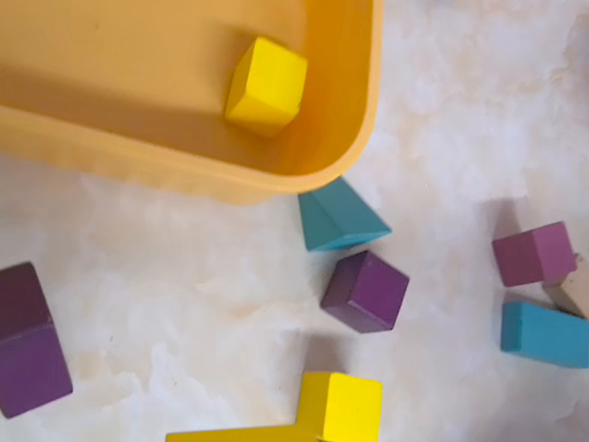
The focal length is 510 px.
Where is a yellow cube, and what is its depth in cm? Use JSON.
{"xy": [268, 83], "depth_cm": 24.4}
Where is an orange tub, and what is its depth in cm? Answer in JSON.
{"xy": [26, 1], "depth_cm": 23.7}
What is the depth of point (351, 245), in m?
0.278
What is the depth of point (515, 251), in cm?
31.4
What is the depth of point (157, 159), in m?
0.185
